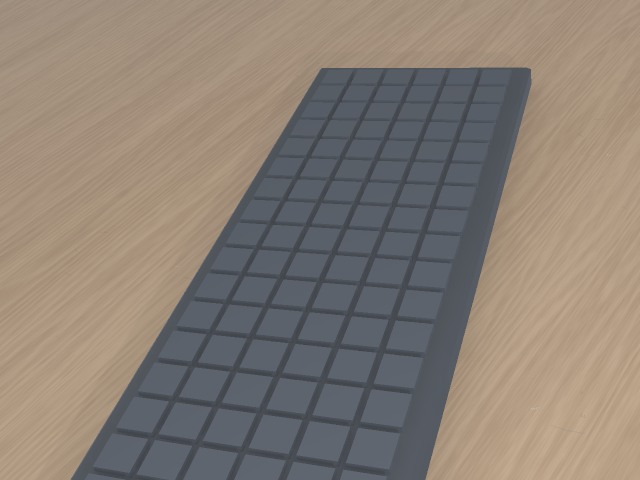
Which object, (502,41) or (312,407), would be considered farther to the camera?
(502,41)

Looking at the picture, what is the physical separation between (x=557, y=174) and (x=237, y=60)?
0.259 meters

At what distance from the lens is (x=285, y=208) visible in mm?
451

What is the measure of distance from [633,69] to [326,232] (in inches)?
8.91

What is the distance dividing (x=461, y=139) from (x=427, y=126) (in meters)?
0.027

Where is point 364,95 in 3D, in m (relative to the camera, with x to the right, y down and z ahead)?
(0.026, -0.083, 0.525)

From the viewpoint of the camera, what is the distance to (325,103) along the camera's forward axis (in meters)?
0.526

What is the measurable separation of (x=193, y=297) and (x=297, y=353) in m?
0.068

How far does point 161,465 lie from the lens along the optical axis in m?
0.337

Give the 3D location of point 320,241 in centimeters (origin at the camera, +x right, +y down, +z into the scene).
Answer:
(0.0, 0.1, 42.6)

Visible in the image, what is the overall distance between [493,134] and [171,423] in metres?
0.231

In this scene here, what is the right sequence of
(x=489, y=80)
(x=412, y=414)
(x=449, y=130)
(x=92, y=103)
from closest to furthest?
1. (x=412, y=414)
2. (x=449, y=130)
3. (x=489, y=80)
4. (x=92, y=103)

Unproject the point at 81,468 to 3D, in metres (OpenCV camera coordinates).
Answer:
(-0.091, 0.087, 0.346)

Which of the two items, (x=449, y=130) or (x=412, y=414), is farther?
(x=449, y=130)

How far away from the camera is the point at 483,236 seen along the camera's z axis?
0.415m

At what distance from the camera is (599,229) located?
1.392 ft

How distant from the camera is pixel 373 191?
1.475 ft

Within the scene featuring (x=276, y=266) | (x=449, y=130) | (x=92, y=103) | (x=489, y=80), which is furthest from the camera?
(x=92, y=103)

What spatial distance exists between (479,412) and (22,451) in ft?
0.618

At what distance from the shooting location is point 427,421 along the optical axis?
1.101 ft

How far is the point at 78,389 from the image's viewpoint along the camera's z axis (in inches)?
15.77

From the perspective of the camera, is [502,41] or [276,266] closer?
[276,266]

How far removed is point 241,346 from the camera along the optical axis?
1.245 feet
